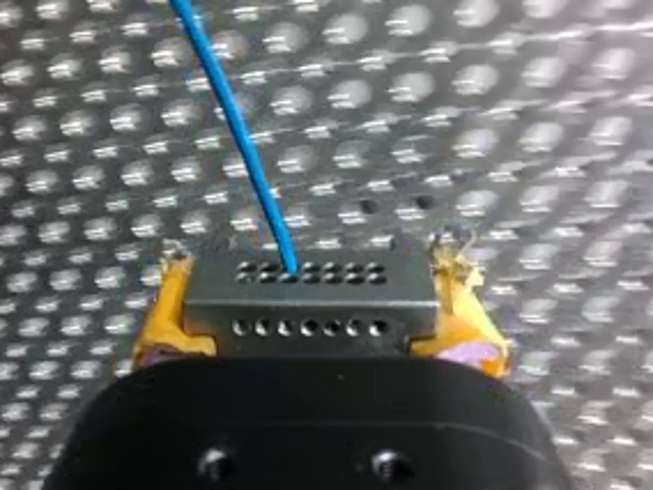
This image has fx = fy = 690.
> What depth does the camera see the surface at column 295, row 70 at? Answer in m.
0.229 m from the camera.
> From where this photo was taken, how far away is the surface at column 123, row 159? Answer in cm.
Roughly 25.2 cm.
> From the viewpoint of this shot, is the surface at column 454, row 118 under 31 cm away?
yes
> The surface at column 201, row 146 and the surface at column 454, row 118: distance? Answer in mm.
Roughly 89 mm in a straight line.
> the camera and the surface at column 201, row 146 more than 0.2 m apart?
yes
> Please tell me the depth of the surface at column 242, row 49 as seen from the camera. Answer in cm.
It's roughly 23.0 cm from the lens.
